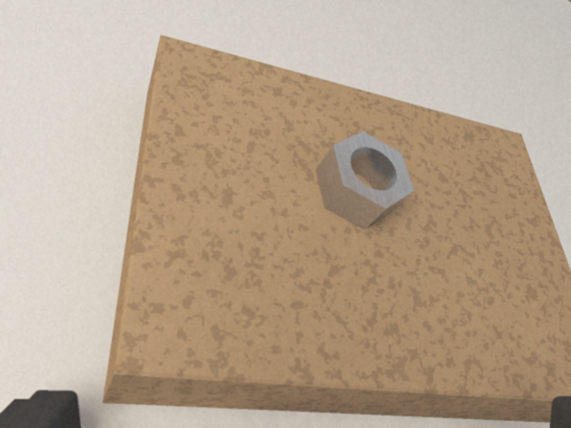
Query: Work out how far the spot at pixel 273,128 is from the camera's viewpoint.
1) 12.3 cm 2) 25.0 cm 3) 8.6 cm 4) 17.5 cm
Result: 4) 17.5 cm
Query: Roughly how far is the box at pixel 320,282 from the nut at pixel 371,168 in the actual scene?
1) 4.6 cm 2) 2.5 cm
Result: 1) 4.6 cm
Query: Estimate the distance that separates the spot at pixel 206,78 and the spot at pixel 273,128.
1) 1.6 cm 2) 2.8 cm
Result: 2) 2.8 cm
